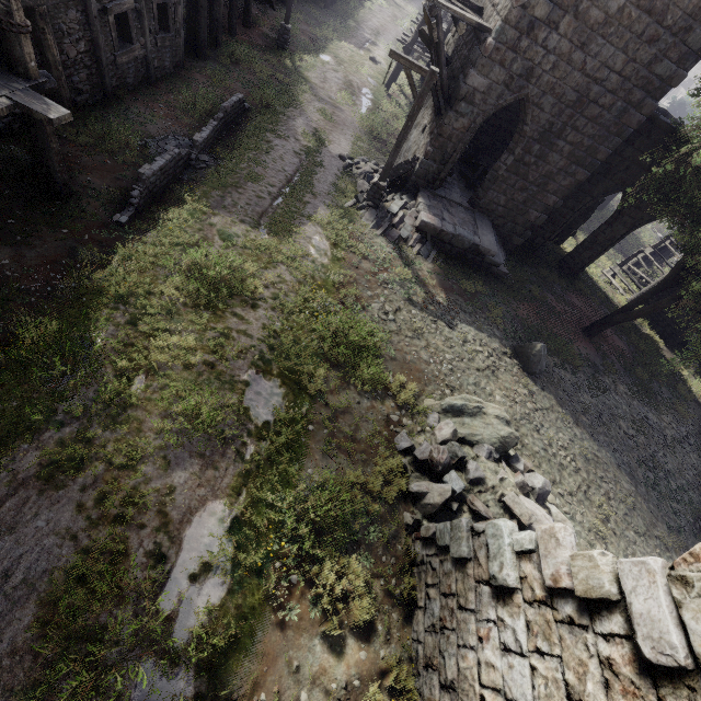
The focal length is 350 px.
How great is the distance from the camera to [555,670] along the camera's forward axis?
338cm

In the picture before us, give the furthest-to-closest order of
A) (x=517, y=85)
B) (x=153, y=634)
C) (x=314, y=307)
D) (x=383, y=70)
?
(x=383, y=70) → (x=517, y=85) → (x=314, y=307) → (x=153, y=634)

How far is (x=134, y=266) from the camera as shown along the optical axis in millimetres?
7609

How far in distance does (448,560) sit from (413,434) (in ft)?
9.33

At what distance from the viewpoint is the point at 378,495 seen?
661 cm

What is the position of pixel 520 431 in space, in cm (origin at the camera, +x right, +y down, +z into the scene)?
(468, 221, 964)

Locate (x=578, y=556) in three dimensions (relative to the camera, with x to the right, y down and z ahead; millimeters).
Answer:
(2237, 2023, 3434)

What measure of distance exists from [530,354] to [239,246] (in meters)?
9.39

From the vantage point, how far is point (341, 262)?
35.8ft

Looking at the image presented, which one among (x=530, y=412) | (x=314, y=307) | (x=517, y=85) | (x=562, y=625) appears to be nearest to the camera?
(x=562, y=625)

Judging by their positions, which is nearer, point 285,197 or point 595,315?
point 285,197

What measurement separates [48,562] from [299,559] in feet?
10.6

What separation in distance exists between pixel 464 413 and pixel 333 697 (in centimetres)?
568

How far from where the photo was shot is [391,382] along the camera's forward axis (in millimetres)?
8672

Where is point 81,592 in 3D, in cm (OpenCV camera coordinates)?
(-327, 293, 426)

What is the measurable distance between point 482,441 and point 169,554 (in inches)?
254

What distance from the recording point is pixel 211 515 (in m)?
5.32

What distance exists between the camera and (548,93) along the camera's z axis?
37.6 feet

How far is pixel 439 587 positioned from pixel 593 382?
1105 centimetres

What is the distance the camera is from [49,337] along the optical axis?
5980 millimetres

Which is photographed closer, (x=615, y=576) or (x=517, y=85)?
(x=615, y=576)

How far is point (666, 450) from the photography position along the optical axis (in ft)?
41.2
